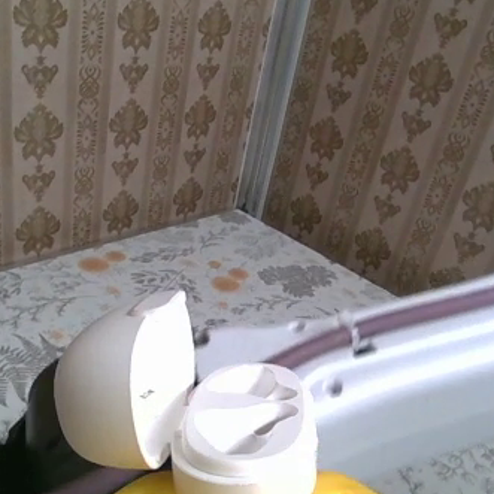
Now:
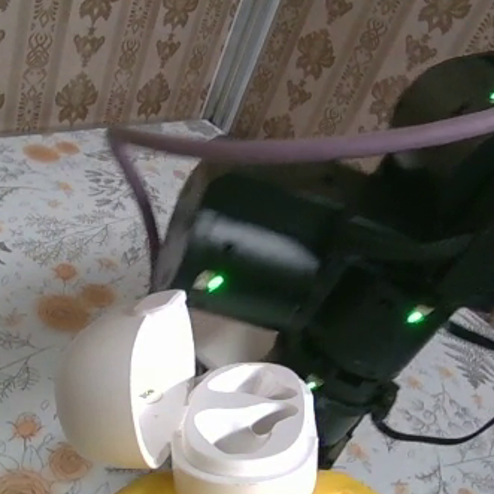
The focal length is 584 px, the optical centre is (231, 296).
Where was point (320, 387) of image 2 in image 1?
hidden
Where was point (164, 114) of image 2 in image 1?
[200, 210]
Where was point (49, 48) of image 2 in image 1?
[93, 176]
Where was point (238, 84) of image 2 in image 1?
[263, 173]
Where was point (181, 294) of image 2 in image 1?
moved
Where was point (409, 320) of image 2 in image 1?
moved
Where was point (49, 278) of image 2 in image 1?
hidden
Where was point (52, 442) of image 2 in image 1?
out of view
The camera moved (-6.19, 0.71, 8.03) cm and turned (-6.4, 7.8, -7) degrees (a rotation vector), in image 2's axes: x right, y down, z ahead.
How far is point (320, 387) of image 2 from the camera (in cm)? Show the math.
Match in image 1: hidden, so can't triangulate
Depth ≈ 26.6 cm
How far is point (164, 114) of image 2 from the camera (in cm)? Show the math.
Match in image 1: (200, 210)
Lens distortion: small
With the camera's turn undone = (200, 210) rotated by (6.4, -7.8, 7) degrees = (133, 132)
Disparity in x = 133 - 164 = -31 px
Pixels from centre = 133 - 231 = -98 px
Depth = (focal length × move right - pixels from centre × move ahead) / disparity = (584 × (-6.19) - (-98) × 8.03) / (-31) = (-3614.96 - (-786.94)) / (-31) = -2828.02 / (-31) = 91.2 cm
